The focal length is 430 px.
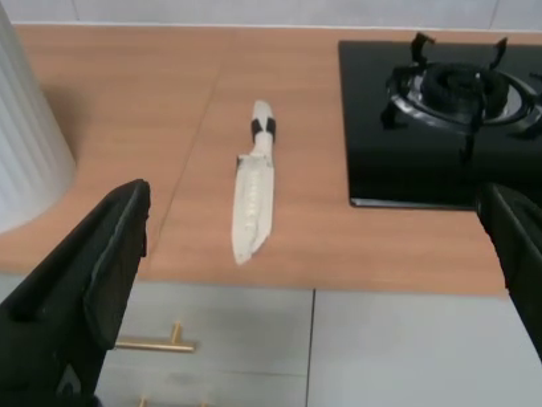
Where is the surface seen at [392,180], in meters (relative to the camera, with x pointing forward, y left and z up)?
(0.482, -0.136, 0.025)

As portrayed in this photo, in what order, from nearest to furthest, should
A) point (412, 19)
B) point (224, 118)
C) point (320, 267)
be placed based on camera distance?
point (320, 267)
point (224, 118)
point (412, 19)

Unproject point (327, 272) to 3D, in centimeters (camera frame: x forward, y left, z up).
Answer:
(40.5, -5.3, -6.4)

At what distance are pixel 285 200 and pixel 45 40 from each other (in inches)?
22.11

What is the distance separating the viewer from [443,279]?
39.9cm

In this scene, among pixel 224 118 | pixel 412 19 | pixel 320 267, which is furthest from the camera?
pixel 412 19

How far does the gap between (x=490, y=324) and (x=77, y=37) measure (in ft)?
2.50

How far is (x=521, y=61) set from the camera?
0.67 meters

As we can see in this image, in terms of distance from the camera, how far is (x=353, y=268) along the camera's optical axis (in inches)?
16.05

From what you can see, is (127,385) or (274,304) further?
(127,385)

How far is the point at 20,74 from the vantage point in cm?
41.7

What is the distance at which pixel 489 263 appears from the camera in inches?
16.12

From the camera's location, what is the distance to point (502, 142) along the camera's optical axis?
531 mm

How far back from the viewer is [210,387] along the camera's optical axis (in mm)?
685

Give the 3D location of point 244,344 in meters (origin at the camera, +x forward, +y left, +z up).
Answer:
(0.563, 0.034, -0.181)

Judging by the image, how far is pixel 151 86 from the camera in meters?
0.63

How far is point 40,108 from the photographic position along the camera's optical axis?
452 mm

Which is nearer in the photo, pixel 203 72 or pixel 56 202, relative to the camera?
pixel 56 202

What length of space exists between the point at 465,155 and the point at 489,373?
0.27 metres

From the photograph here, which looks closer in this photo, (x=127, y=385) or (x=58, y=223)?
(x=58, y=223)

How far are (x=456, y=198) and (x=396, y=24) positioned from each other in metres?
0.51

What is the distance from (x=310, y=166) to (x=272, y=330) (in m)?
0.20

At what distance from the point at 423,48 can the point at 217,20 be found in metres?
0.39
